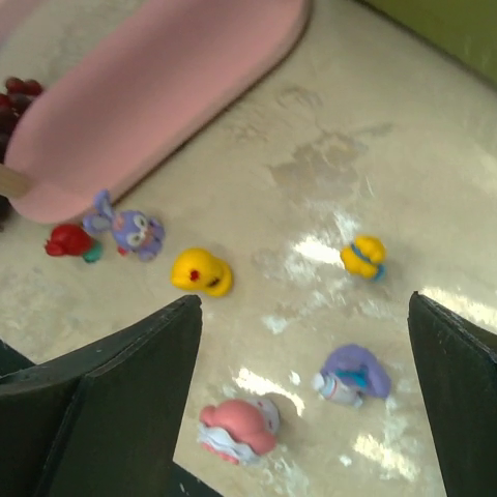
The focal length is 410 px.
* **closer to camera (the pink board located at 179,61 vs the yellow toy located at 198,271):** The yellow toy
* **the red toy located at 68,240 real width:** 0.029 m
* **the red toy located at 68,240 depth estimate:** 0.379 m
* **the purple toy located at 138,233 distance from lens:** 0.361 m
* **length (the red toy located at 68,240):** 0.048 m
